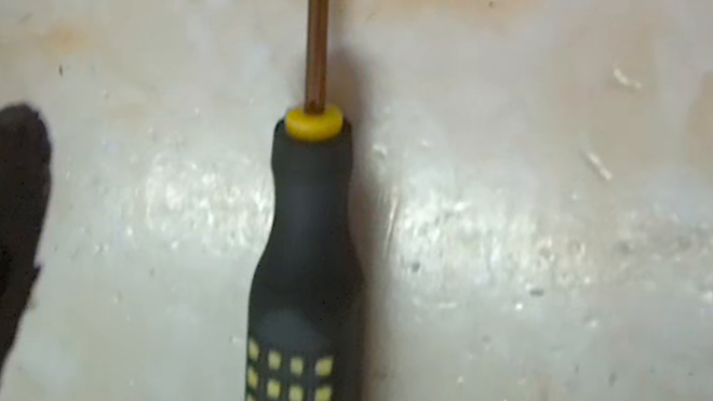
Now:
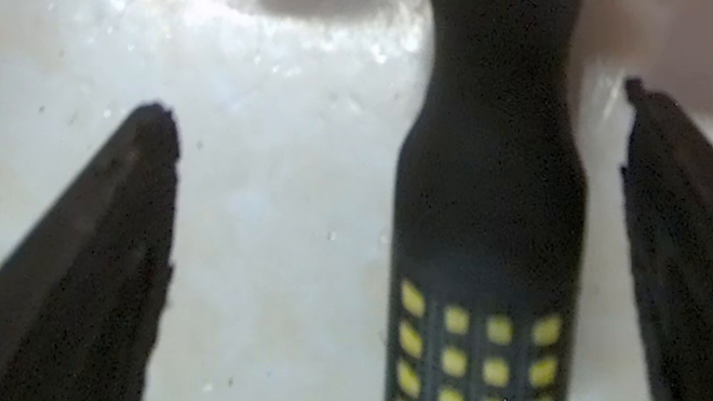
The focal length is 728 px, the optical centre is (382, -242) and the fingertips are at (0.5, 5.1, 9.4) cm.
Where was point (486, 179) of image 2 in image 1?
[295, 270]
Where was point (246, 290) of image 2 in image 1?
[178, 381]
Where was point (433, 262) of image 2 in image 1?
[263, 323]
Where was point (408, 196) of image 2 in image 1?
[256, 286]
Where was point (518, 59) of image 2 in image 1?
[316, 199]
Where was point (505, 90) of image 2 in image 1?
[308, 217]
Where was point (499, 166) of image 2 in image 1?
[302, 261]
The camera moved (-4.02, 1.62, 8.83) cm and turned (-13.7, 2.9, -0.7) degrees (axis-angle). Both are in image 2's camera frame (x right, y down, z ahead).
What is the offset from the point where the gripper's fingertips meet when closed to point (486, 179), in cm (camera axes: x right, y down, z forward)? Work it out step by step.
Match in image 1: (295, 270)
Lens distortion: small
Without the rotation = (295, 270) rotated by (13.7, -2.9, 0.7) degrees = (266, 45)
Disparity in x = 266 - 486 = -220 px
Pixels from centre = 266 - 382 = -116 px
Depth = (focal length * move right - pixels from centre * move ahead) / disparity = (728 * (-4.02) - (-116) * 8.83) / (-220) = (-2926.56 - (-1024.28)) / (-220) = -1902.28 / (-220) = 8.6 cm
Right of the camera ~ 1.2 cm
Down from the camera ~ 4.7 cm
Offset = (right, down, depth) - fingertips = (1.2, 4.7, 8.6) - (0.5, 5.1, 9.4) = (0.7, -0.4, -0.8) cm
Is that point where the fingertips would close? yes
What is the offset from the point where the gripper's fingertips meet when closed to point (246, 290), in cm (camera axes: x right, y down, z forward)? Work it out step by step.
Match in image 1: (178, 381)
Lens distortion: small, but non-square pixels can throw off triangulation
Estimated depth ~ 12.3 cm
Right of the camera ~ -2.3 cm
Down from the camera ~ 8.4 cm
Offset = (right, down, depth) - fingertips = (-2.3, 8.4, 12.3) - (0.5, 5.1, 9.4) = (-2.8, 3.3, 2.9) cm
Is that point where the fingertips would close? no
